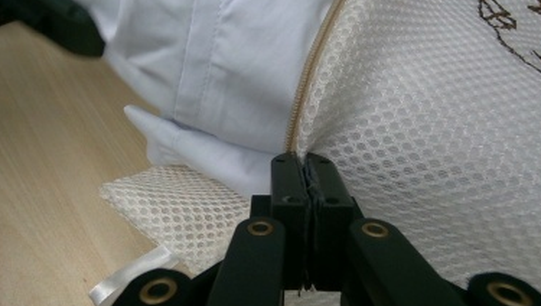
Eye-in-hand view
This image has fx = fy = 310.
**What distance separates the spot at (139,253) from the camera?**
16.3 cm

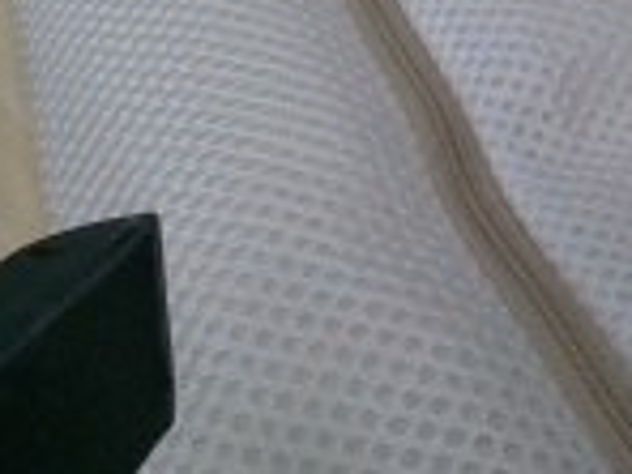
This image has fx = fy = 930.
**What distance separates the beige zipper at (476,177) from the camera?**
16.7 cm

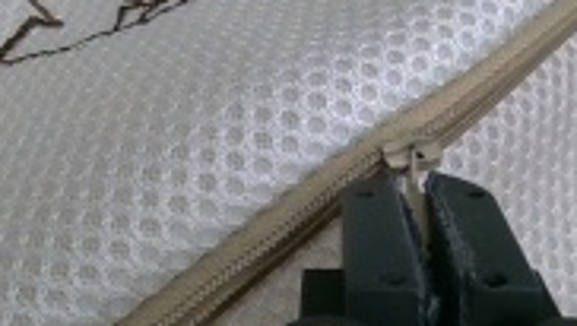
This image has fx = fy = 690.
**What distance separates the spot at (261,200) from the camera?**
9.7 cm

